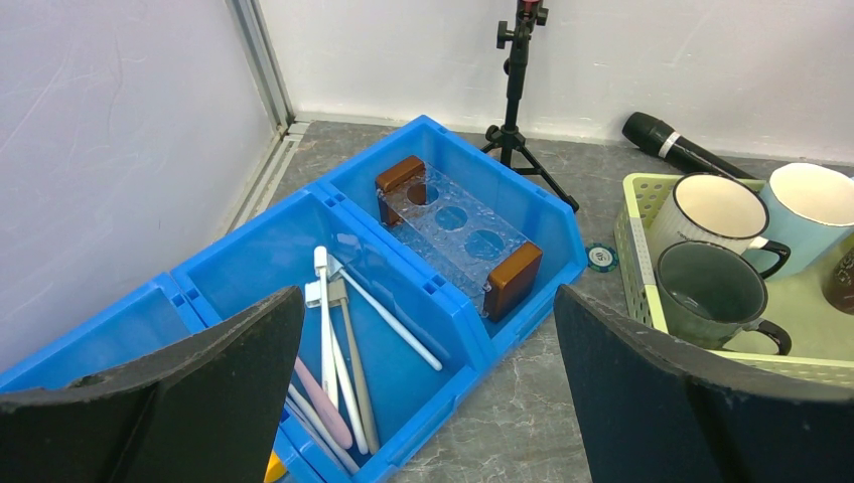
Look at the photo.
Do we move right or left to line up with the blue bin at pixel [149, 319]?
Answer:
left
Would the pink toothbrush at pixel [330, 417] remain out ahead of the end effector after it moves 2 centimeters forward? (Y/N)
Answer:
Y
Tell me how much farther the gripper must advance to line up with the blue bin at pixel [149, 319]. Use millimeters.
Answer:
roughly 106 millimeters
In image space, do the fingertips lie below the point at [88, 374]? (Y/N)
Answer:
N
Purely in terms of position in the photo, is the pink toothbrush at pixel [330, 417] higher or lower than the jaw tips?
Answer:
lower
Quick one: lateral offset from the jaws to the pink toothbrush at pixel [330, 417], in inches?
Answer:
left: 3.5 inches
